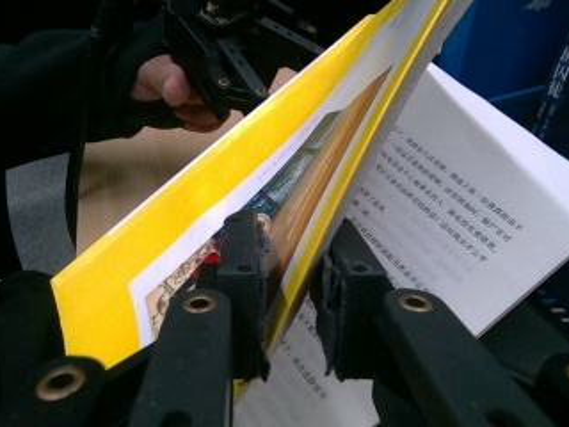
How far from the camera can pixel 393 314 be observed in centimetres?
6.7

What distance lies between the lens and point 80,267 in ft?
0.548

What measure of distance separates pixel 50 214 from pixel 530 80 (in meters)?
1.479

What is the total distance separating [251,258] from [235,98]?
0.160m

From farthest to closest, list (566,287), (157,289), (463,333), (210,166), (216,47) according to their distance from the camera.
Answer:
1. (216,47)
2. (566,287)
3. (210,166)
4. (157,289)
5. (463,333)

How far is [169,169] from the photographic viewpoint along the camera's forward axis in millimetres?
372

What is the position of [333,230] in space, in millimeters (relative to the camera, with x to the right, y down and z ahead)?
(11, 4, 91)

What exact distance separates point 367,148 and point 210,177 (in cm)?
9.3

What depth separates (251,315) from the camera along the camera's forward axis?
74 millimetres

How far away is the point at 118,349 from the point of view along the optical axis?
0.135m

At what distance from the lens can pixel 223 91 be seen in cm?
21.4

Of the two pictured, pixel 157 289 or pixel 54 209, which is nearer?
pixel 157 289

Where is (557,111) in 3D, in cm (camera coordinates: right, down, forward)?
(17.1, -6.5, 25.7)

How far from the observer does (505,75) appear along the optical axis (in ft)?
1.014

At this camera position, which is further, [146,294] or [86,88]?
[86,88]

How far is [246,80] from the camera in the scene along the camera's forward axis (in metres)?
0.218

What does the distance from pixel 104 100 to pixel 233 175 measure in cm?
19.4

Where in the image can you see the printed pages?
(448, 198)
